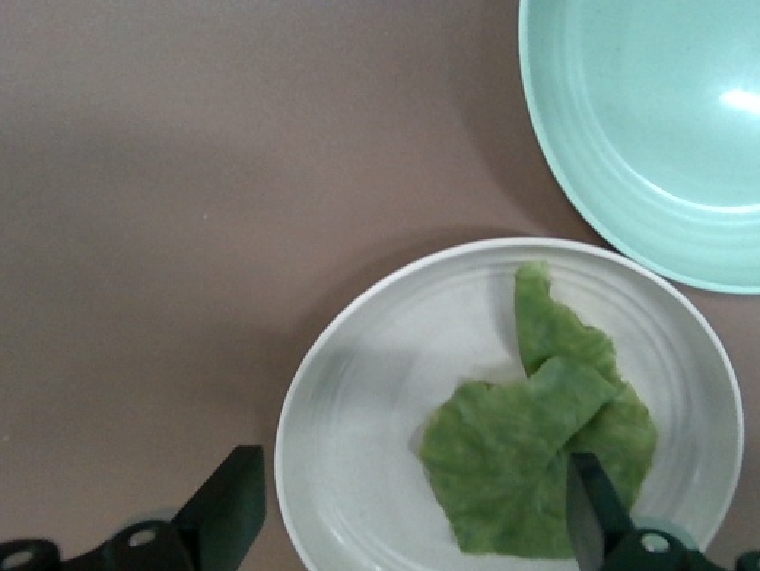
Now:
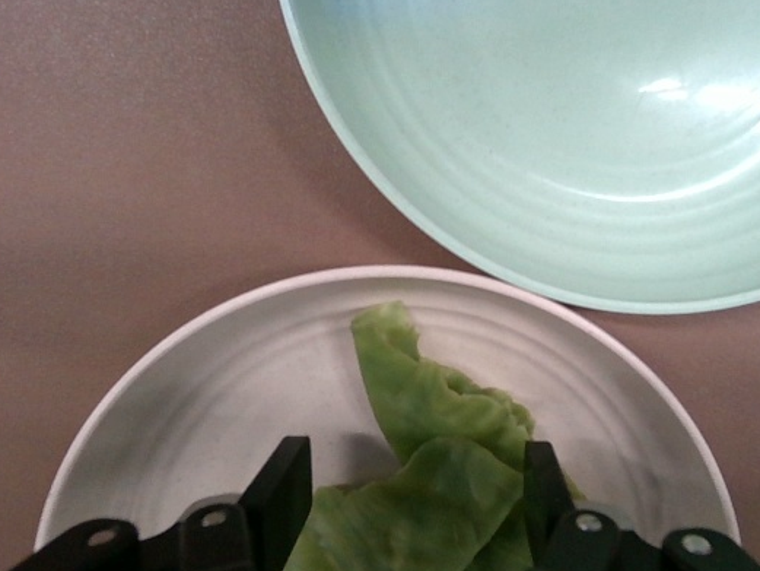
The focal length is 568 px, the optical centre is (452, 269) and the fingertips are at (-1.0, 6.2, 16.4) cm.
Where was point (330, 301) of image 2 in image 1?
[500, 256]
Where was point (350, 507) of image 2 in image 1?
[491, 397]
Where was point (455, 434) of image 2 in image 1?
[571, 355]
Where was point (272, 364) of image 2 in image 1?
[443, 293]
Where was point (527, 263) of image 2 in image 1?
[636, 243]
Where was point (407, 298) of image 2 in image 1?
[550, 259]
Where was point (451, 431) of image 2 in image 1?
[569, 353]
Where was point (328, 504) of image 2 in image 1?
[471, 394]
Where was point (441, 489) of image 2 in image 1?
[556, 390]
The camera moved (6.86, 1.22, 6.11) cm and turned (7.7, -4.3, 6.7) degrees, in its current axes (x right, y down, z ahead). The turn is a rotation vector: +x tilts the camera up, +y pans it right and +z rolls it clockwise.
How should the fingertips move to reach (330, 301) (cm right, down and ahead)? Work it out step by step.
In image 1: (500, 256)
Lens distortion: small
Corrected for the turn = (500, 256) rotated by (-7.7, 4.3, -6.7) degrees = (546, 325)
Disparity in x = 546 - 330 = 216 px
Pixels from centre = 546 - 452 = 94 px
Depth = (focal length × move right - pixels from centre × move ahead) / disparity = (568 × 6.86 - 94 × 6.11) / 216 = (3896.48 - 574.34) / 216 = 3322.14 / 216 = 15.4 cm
Right of the camera = (x - centre x) × depth / focal length = (330 - 452) × 15.4 / 568 = -3.3 cm
Down from the camera = (y - centre y) × depth / focal length = (301 - 269) × 15.4 / 568 = 0.9 cm
From the fingertips = (right, down, depth) - fingertips = (-3.3, 0.9, 15.4) - (-1.0, 6.2, 16.4) = (-2.3, -5.3, -1.0) cm
Would closing now pinch that exact spot? no
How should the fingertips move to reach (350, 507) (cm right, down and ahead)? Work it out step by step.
In image 1: (491, 397)
Lens distortion: small
Corrected for the turn = (491, 397) rotated by (-7.7, 4.3, -6.7) degrees = (557, 473)
Disparity in x = 557 - 350 = 207 px
Pixels from centre = 557 - 452 = 105 px
Depth = (focal length × move right - pixels from centre × move ahead) / disparity = (568 × 6.86 - 105 × 6.11) / 207 = (3896.48 - 641.55) / 207 = 3254.93 / 207 = 15.7 cm
Right of the camera = (x - centre x) × depth / focal length = (350 - 452) × 15.7 / 568 = -2.8 cm
Down from the camera = (y - centre y) × depth / focal length = (507 - 269) × 15.7 / 568 = 6.6 cm
From the fingertips = (right, down, depth) - fingertips = (-2.8, 6.6, 15.7) - (-1.0, 6.2, 16.4) = (-1.8, 0.4, -0.7) cm
Would closing now pinch that exact spot? yes
